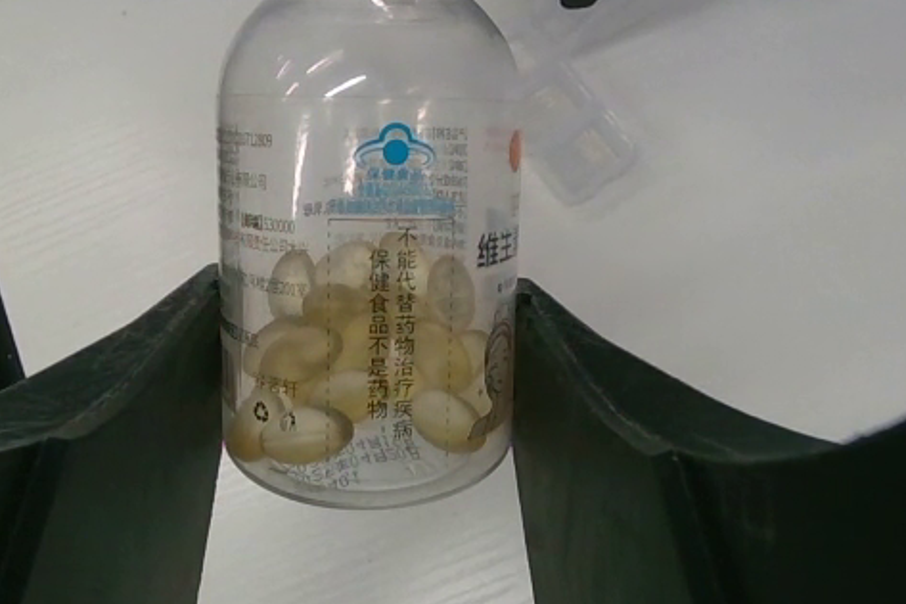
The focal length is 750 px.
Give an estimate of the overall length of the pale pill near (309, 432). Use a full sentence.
The object referred to as the pale pill near (309, 432) is roughly 0.014 m long.

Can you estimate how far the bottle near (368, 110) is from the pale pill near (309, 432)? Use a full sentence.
The segment joining the pale pill near (309, 432) and the bottle near (368, 110) has a length of 0.047 m.

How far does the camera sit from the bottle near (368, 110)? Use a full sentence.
The estimated depth of the bottle near (368, 110) from the camera is 0.104 m.

